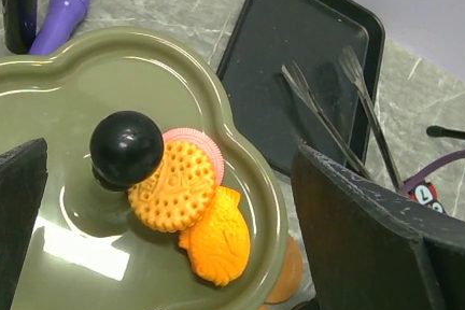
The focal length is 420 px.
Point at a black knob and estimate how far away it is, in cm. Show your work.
Pixel: (126, 148)
Edge pixels: (126, 111), (126, 188)
Span in pixels = 188 - 111 = 77 px
Real span ~ 3.1 cm
Distance = focal length * real span / span in pixels = 420 * 3.1 / 77 = 16.9 cm
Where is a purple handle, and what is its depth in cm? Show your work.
Pixel: (62, 13)
Edge pixels: (47, 12), (79, 24)
Span in pixels = sqrt((79 - 47)**2 + (24 - 12)**2) = 34 px
Real span ~ 3.9 cm
Distance = focal length * real span / span in pixels = 420 * 3.9 / 34 = 48.2 cm
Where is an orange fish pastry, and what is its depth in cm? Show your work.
Pixel: (219, 239)
Edge pixels: (195, 274), (241, 213)
Span in pixels = sqrt((241 - 195)**2 + (274 - 213)**2) = 76 px
Real span ~ 3.9 cm
Distance = focal length * real span / span in pixels = 420 * 3.9 / 76 = 21.6 cm
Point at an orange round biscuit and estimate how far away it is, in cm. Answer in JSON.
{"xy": [173, 185], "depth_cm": 21.4}
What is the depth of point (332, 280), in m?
0.108
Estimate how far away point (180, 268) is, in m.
0.222
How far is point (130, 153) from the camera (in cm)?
16.1
